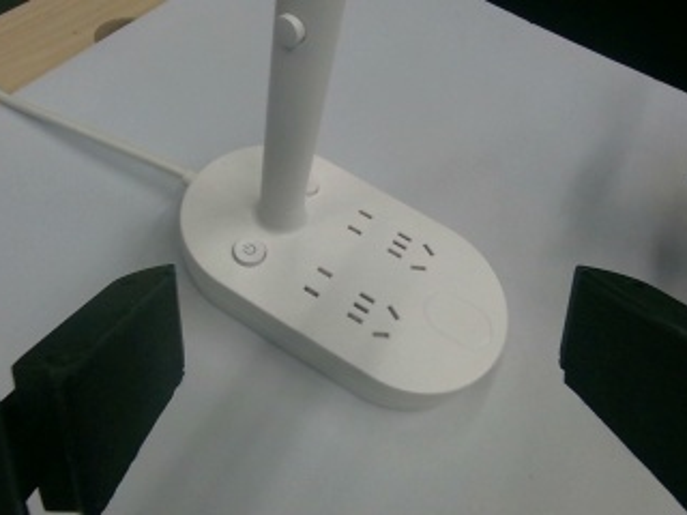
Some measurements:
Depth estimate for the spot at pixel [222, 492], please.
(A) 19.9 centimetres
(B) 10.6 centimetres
A
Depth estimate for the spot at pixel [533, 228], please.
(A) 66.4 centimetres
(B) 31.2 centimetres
B
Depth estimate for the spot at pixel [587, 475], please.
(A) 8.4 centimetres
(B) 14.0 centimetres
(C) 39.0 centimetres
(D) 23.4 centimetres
D
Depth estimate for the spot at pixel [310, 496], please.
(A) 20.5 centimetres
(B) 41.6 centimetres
A
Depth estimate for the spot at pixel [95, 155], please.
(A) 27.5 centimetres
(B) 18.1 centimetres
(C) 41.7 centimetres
A
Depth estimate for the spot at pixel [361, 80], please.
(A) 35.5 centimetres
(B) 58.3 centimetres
A
